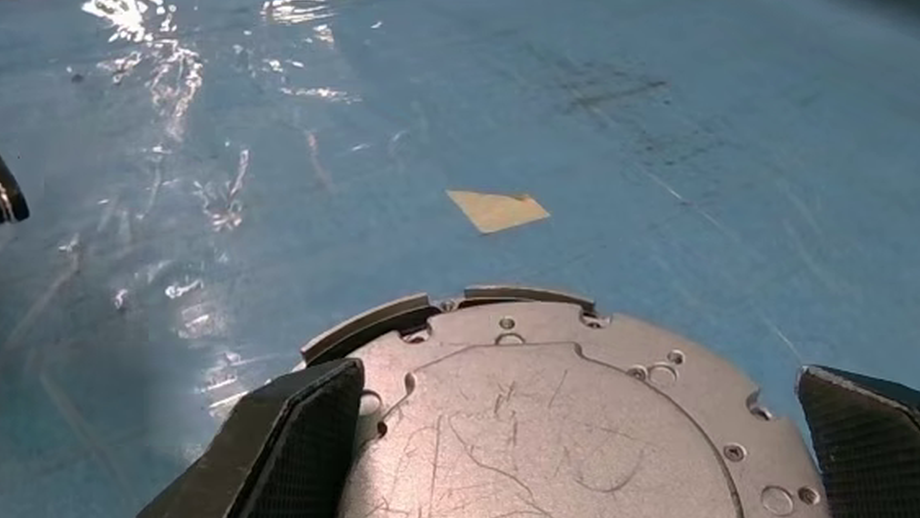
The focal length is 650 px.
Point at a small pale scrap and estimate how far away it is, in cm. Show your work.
Pixel: (494, 213)
Edges: (463, 211), (548, 216)
Size in the image = √((548 − 463)² + (216 − 211)²) = 85 px
Actual size ≈ 2.8 cm
Depth = focal length × actual size / size in the image = 650 × 2.8 / 85 = 21.4 cm
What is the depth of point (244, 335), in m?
0.172
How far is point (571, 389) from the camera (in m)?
0.096
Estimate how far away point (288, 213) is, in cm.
21.4
